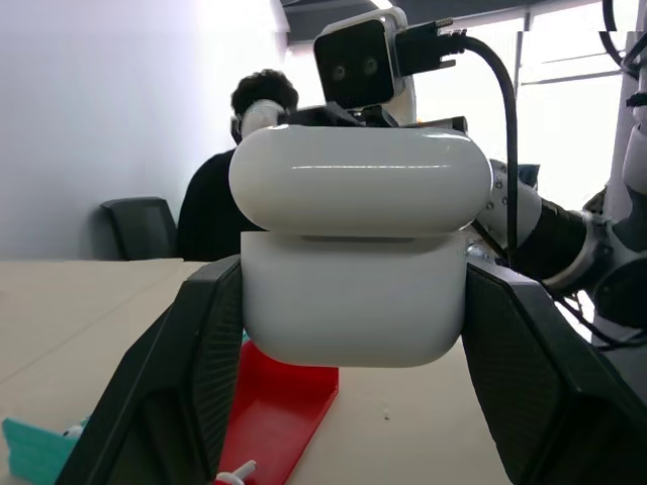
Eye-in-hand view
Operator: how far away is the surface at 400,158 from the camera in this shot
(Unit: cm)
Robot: Approx. 7.7 centimetres
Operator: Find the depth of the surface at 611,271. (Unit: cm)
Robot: Approx. 28.5 centimetres
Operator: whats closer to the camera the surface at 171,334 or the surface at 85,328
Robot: The surface at 171,334
